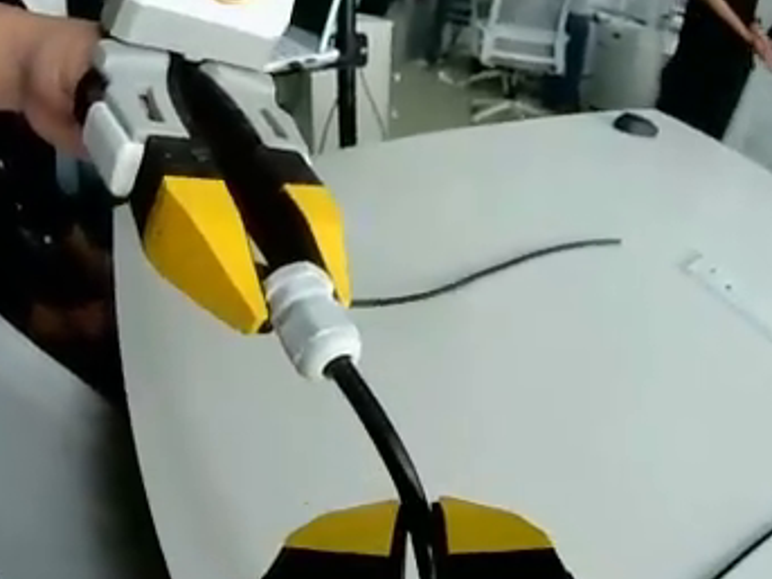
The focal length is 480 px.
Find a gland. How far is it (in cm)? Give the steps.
Location: (309, 323)
Opposite edges: (277, 336), (340, 305)
Size in the image = √((340 − 277)² + (336 − 305)²) = 70 px
Physical size ≈ 1.8 cm
Depth = focal length × physical size ÷ size in the image = 480 × 1.8 ÷ 70 = 12.3 cm
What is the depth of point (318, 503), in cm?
27.0
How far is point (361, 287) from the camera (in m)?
0.442
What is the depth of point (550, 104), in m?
3.307
